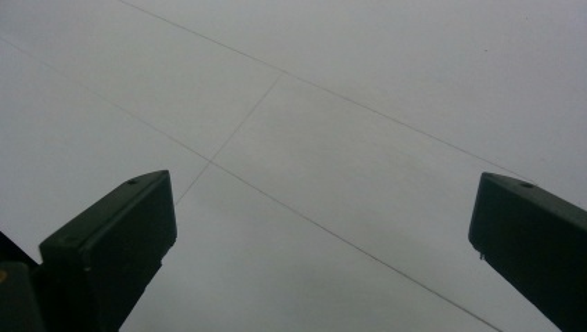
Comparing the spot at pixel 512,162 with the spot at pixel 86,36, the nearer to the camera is the spot at pixel 512,162.
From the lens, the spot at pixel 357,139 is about 20.8 cm away.
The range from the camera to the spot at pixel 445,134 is 20.6 cm.
